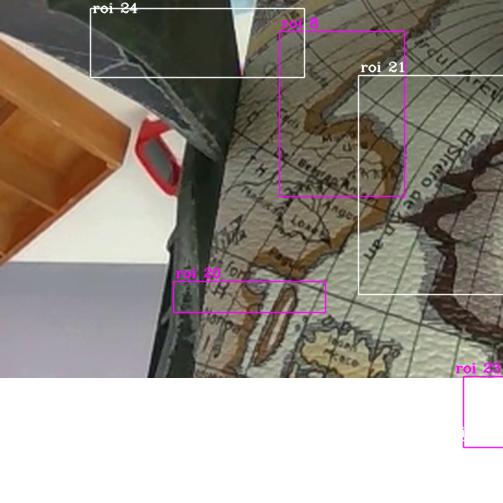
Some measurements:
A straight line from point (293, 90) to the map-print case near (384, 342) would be 0.052 metres long.
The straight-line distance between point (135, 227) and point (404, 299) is 0.662 metres.
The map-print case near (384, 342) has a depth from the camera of 0.103 metres.
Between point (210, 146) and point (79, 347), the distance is 0.700 metres.
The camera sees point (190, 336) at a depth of 0.163 metres.
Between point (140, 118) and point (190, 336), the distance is 0.504 metres.
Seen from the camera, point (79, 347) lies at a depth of 0.791 metres.
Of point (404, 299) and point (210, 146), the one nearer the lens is point (404, 299).
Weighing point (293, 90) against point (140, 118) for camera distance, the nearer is point (293, 90).
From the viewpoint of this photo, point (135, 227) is 0.752 metres away.
